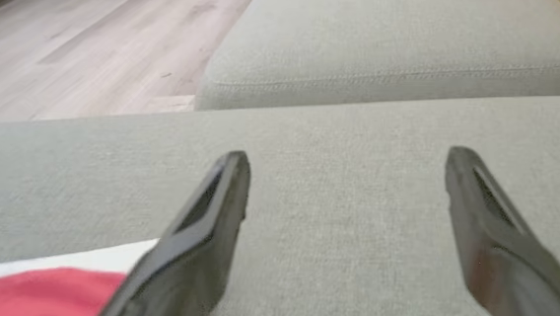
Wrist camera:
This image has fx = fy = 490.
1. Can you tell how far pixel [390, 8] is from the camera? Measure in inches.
Approx. 27.2 in
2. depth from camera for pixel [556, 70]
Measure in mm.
Approx. 549 mm
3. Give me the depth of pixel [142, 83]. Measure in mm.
Approx. 1546 mm
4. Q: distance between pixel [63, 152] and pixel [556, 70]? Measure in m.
Approx. 0.548 m
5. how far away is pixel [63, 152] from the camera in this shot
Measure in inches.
Approx. 18.8 in
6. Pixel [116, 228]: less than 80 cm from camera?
Yes
